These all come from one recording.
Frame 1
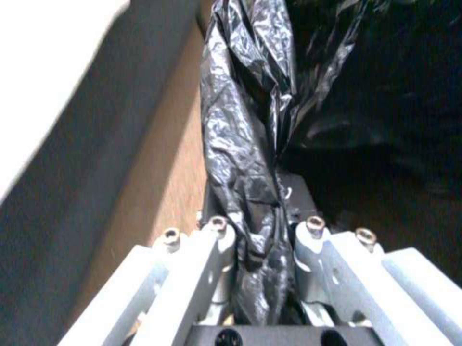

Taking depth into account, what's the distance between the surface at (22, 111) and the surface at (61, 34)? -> 67 mm
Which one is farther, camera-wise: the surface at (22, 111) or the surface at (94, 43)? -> The surface at (94, 43)
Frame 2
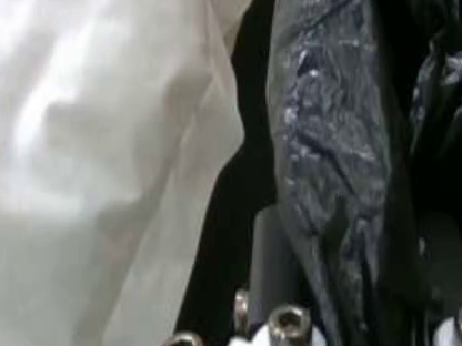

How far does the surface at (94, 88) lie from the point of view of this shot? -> 264 mm
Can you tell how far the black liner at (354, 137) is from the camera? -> 102 mm
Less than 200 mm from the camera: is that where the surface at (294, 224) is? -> Yes
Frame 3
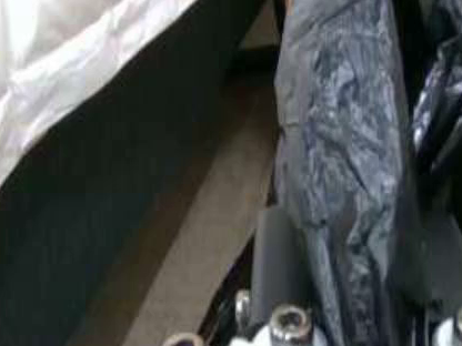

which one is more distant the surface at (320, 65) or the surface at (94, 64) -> The surface at (94, 64)
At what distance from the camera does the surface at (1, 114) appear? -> 364 mm
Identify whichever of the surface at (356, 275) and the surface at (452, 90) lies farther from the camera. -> The surface at (452, 90)
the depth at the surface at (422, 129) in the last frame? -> 121 mm
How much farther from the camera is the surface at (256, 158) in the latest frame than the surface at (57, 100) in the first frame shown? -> 762 mm
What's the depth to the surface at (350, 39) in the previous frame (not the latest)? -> 107 mm
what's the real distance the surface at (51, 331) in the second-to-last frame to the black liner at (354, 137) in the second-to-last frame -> 173 mm
